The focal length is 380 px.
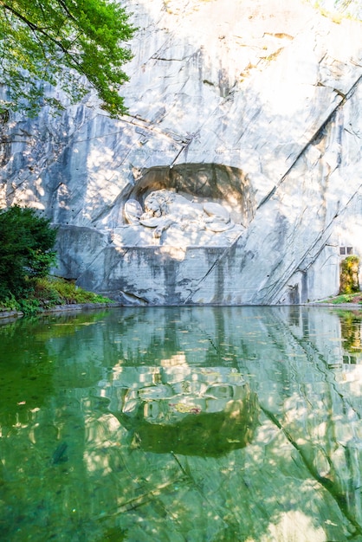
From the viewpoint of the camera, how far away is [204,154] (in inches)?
620

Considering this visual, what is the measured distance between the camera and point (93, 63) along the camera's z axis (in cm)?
745

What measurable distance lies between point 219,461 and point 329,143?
16232mm

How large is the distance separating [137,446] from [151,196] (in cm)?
1529

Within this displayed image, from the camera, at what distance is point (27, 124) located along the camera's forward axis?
16.0 metres

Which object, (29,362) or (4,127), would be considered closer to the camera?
(29,362)

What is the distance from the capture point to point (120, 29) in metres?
7.34

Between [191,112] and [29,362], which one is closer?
[29,362]

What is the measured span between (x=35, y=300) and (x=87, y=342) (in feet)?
17.2

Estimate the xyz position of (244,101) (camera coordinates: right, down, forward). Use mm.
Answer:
(2642, -7028, 15859)

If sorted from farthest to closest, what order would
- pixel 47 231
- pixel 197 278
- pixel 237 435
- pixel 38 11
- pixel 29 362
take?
pixel 197 278, pixel 47 231, pixel 38 11, pixel 29 362, pixel 237 435

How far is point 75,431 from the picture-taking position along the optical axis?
6.27 feet

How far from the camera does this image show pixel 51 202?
51.0 ft

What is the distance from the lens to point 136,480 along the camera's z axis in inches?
57.9

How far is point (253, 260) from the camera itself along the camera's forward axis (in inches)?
591

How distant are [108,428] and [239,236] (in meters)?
13.5

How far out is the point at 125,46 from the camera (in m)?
16.7

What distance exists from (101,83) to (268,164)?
9291mm

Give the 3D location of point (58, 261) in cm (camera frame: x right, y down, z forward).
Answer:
(-475, -39, 1480)

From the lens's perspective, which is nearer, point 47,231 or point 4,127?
point 47,231

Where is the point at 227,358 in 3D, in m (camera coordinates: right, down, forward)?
(0.45, 0.85, 3.72)

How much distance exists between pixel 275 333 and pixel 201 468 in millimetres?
4264

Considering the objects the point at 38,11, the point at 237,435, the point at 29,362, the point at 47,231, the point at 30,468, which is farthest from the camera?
the point at 47,231
